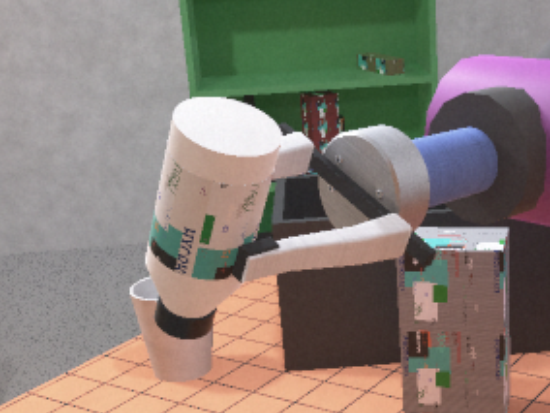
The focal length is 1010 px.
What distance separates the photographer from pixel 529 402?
3.226 feet

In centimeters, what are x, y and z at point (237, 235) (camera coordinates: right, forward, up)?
(-1.7, 47.2, -1.4)

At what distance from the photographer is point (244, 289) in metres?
1.373

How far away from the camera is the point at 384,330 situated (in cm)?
109.2

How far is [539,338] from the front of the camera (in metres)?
1.089

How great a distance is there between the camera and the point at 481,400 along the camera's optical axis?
93.2 centimetres

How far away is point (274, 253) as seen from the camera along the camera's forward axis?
1.577 ft

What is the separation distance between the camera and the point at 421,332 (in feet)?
3.054

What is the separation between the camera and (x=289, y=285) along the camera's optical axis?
3.545 feet

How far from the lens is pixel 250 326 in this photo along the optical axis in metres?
1.244
